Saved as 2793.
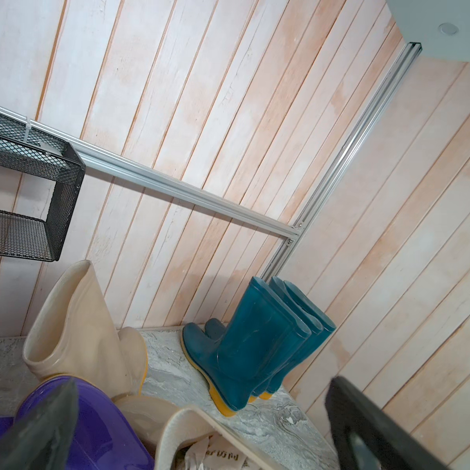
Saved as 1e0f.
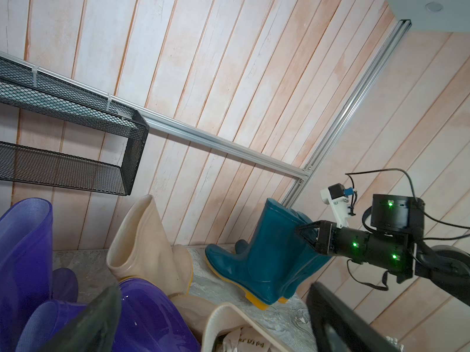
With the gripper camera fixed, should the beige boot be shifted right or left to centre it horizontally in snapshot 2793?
Right
